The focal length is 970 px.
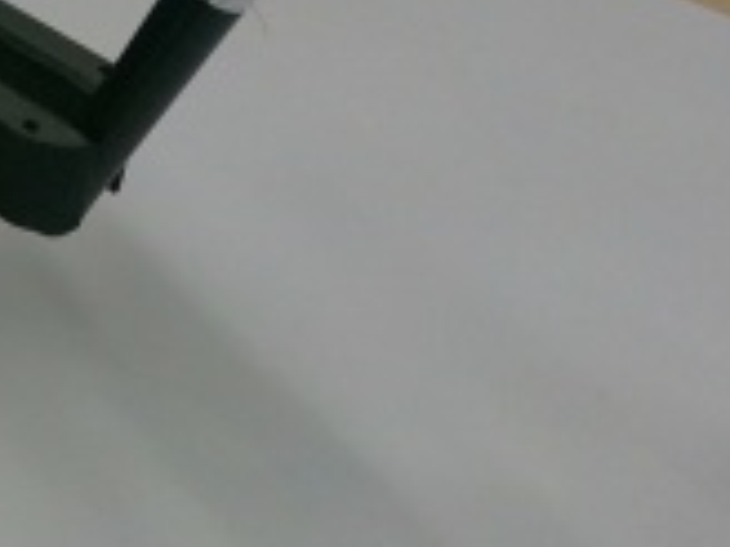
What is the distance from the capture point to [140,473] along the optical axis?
0.253m

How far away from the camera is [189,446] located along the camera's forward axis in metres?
0.261

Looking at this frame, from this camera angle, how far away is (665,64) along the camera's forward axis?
1.391ft

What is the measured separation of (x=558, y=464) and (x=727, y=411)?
0.052 m

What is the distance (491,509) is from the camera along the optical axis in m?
0.253

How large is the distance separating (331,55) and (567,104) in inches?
3.99

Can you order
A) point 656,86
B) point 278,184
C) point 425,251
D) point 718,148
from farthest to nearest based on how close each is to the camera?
1. point 656,86
2. point 718,148
3. point 278,184
4. point 425,251

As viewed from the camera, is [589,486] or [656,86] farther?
[656,86]

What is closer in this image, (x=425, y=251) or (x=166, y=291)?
(x=166, y=291)

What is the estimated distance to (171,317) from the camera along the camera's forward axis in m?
0.296

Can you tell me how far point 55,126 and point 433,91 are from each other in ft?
0.848

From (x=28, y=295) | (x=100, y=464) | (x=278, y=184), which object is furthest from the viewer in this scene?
(x=278, y=184)

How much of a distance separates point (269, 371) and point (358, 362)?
0.026 m

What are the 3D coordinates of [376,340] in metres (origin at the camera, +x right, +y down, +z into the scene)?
(0.002, 0.020, 0.295)

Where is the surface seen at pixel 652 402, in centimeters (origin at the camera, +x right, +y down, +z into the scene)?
(7.7, 3.5, 28.3)

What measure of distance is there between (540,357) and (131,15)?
0.262 meters

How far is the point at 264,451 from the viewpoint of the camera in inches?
10.30

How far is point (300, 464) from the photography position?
10.21 inches

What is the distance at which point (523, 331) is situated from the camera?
0.987ft

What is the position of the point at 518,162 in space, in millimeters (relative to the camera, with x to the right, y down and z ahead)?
(55, -41, 366)

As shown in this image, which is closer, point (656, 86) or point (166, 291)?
point (166, 291)

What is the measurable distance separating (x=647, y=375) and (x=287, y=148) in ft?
0.500

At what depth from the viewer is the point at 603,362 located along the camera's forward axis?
0.294 metres
